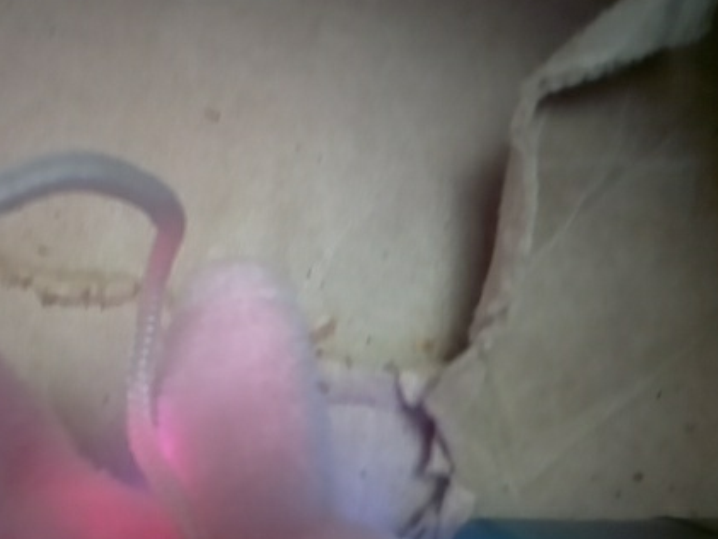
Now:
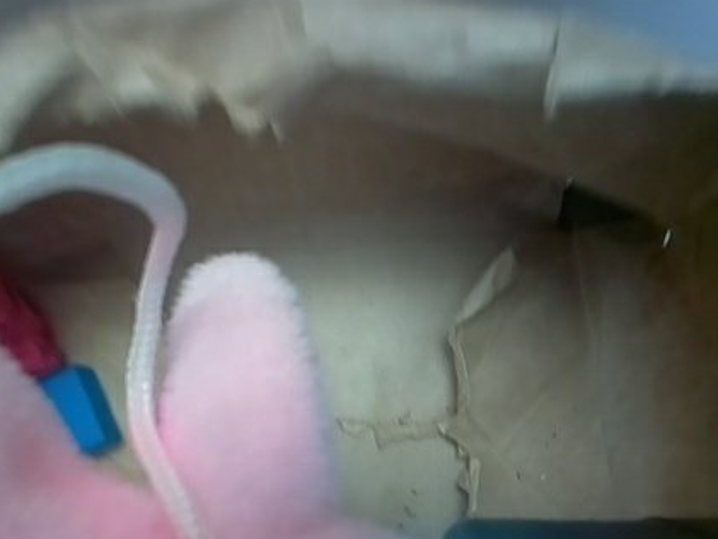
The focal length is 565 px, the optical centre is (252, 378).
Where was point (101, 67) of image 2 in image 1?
out of view
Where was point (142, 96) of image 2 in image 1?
out of view
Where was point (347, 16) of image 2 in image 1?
out of view
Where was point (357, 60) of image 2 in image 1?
out of view
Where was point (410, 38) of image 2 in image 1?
out of view
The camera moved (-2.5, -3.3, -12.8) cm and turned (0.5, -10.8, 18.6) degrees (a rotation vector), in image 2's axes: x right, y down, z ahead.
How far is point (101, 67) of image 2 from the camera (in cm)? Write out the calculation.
In image 1: out of view, so can't triangulate
Estimated depth ≈ 9.9 cm
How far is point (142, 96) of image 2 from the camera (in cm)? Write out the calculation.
In image 1: out of view, so can't triangulate
Estimated depth ≈ 10.3 cm
